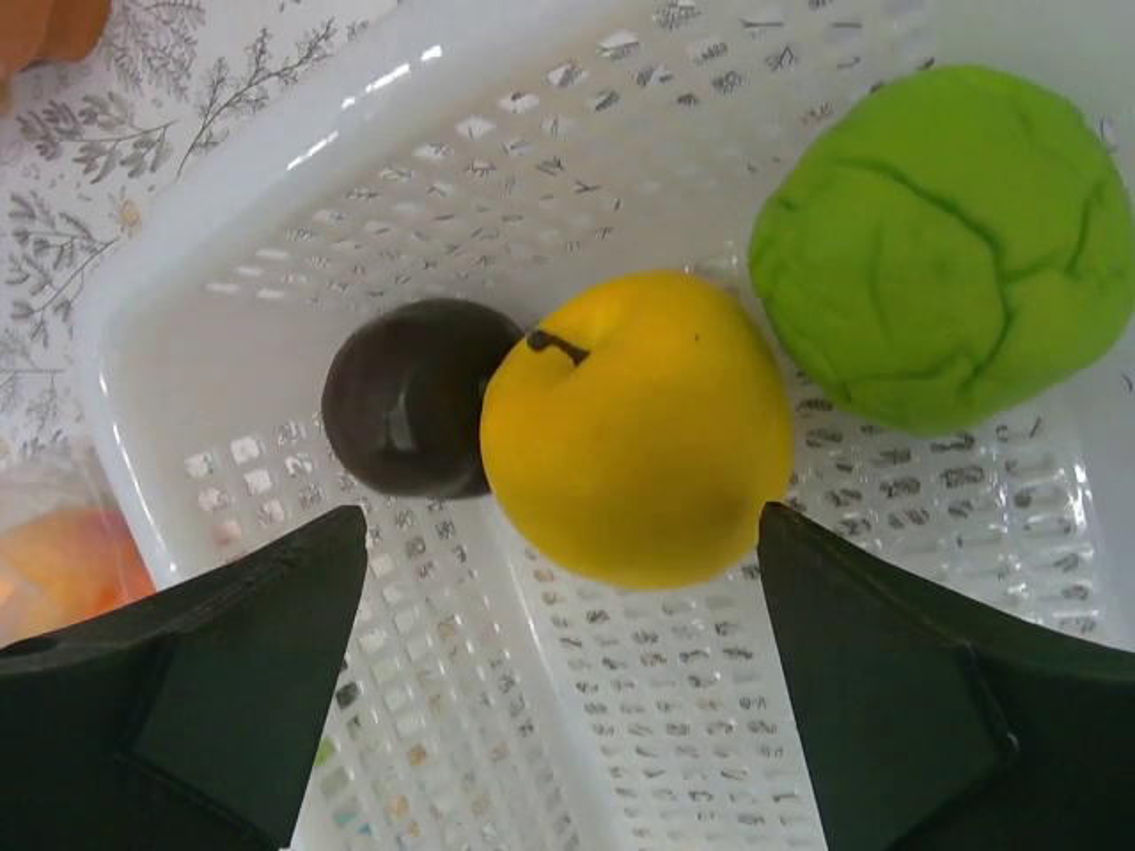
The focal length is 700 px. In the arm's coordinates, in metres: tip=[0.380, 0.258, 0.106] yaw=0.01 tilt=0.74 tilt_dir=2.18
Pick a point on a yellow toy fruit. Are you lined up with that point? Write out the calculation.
Yellow toy fruit: pixel (635, 421)
Spot straight below the gripper: (576, 511)
Error right in the image: about 0.013 m
Error up in the image: about 0.022 m
Image right, in the arm's axes = (cos(yaw), sin(yaw)) = (cos(0.01), sin(0.01)) = (1.000, 0.010)
Image up, in the arm's axes = (-sin(yaw), cos(yaw)) = (-0.010, 1.000)
Move = error right * image right + error up * image up = 0.013 * (1.000, 0.010) + 0.022 * (-0.010, 1.000) = (0.013, 0.022) m
Goal = tip + move = (0.380, 0.258) + (0.013, 0.022) = (0.393, 0.280) m
Length of the move = sqrt(0.013^2 + 0.022^2) = 0.026 m
Lined up (within 0.02 m)? 0.026 >= 0.02, so no
